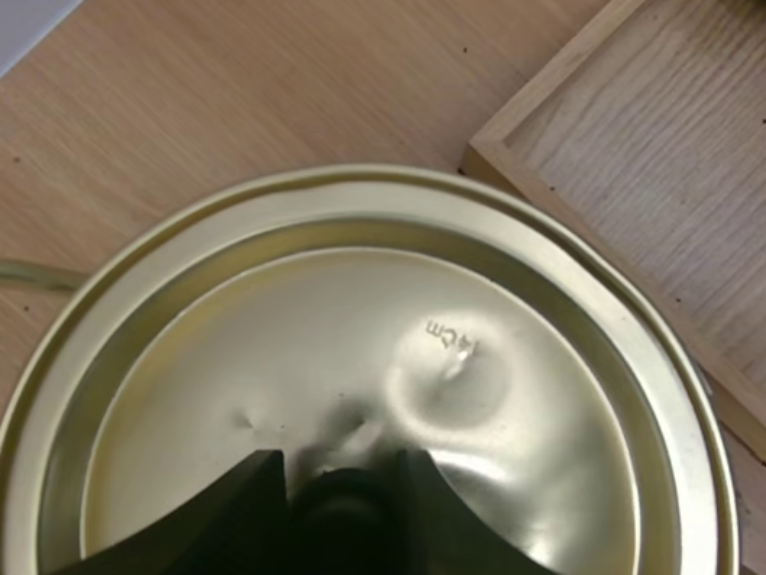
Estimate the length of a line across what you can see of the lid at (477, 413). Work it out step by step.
Real size ≈ 15.8 cm
Endpoints: (32, 359), (719, 443)
Apparent size = √((719 − 32)² + (443 − 359)²) = 692 px
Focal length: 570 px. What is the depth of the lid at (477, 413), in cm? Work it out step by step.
Distance from the camera = focal length × real size ÷ apparent size = 570 × 15.8 ÷ 692 = 13.0 cm
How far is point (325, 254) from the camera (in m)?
0.135
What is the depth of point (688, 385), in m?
0.129
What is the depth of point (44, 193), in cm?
20.4
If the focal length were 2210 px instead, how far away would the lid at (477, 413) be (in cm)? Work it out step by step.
Distance from the camera = focal length × real size ÷ apparent size = 2210 × 15.8 ÷ 692 = 50.5 cm
